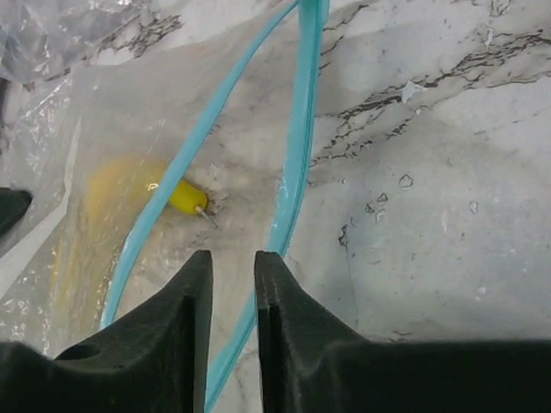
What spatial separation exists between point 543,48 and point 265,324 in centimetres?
13.9

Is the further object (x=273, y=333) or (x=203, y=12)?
(x=203, y=12)

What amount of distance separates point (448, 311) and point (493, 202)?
0.042 metres

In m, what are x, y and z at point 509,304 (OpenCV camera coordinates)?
(0.077, 0.032, 0.158)

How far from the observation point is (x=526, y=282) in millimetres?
155

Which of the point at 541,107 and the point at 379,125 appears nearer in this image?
the point at 541,107

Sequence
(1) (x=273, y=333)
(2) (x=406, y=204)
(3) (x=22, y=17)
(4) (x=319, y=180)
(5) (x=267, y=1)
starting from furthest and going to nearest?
(3) (x=22, y=17) → (5) (x=267, y=1) → (4) (x=319, y=180) → (2) (x=406, y=204) → (1) (x=273, y=333)

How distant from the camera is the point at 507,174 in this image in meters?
0.164

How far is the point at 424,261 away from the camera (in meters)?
0.179

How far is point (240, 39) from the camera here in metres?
0.272

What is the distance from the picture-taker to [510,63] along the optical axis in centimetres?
16.8

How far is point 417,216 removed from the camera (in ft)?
0.604

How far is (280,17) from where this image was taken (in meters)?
0.248

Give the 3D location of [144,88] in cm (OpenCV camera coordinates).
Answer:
(-9.3, -8.3, 32.9)

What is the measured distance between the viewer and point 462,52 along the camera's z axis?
0.180 m

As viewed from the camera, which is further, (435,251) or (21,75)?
(21,75)

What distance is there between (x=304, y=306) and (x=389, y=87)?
132 millimetres

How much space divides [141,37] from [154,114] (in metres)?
0.083

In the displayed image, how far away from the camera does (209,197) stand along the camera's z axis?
0.890ft

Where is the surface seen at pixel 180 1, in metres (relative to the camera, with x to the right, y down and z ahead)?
(-0.066, -0.142, 0.323)

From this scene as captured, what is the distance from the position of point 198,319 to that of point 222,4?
242 millimetres

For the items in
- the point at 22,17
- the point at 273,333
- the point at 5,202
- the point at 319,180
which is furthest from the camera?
the point at 22,17

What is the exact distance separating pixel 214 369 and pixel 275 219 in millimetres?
86
